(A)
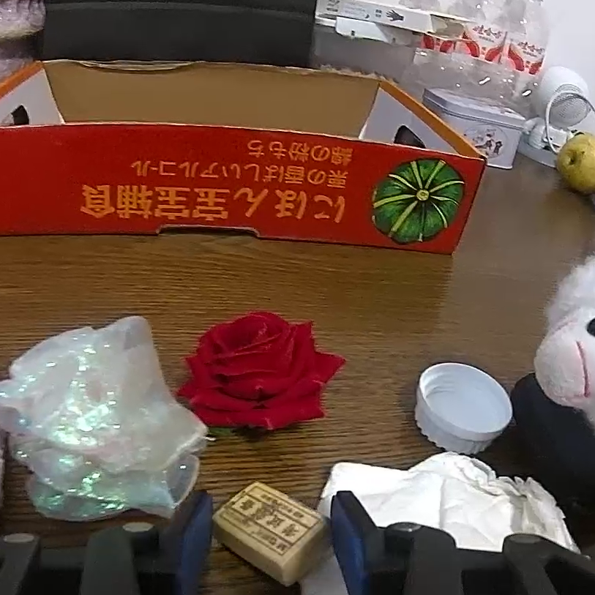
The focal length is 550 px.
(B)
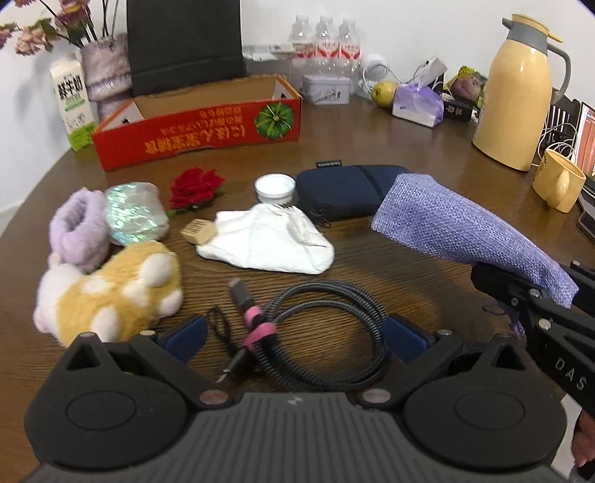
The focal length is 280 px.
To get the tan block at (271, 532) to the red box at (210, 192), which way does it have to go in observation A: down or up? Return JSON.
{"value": "up"}

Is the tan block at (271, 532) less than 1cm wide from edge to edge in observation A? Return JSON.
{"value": false}

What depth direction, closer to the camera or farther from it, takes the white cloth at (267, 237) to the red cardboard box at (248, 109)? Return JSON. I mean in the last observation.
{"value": "farther"}

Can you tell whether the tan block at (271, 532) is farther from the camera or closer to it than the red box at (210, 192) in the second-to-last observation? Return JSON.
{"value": "closer"}

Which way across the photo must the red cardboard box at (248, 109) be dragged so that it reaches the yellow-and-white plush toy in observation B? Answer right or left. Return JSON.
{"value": "left"}

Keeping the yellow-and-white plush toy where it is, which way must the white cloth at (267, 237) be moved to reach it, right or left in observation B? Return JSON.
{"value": "left"}

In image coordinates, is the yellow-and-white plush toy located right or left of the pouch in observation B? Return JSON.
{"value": "left"}

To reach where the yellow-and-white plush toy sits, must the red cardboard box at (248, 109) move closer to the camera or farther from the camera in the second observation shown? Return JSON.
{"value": "closer"}

